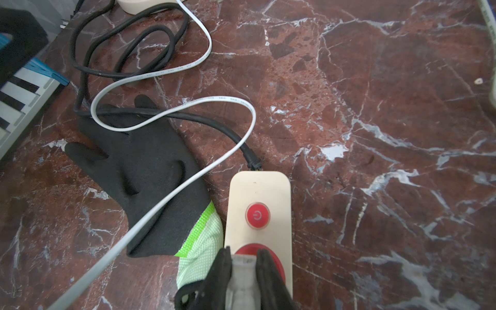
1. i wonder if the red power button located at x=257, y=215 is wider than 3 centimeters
no
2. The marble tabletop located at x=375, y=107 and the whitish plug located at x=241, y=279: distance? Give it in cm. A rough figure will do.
Estimated: 17 centimeters.
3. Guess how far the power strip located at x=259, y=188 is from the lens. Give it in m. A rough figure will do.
I'd estimate 0.13 meters.
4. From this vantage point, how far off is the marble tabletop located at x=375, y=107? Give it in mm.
159 millimeters.
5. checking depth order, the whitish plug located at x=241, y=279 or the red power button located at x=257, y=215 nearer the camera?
It's the whitish plug.
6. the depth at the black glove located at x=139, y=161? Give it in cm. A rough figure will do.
Roughly 18 centimeters from the viewpoint.
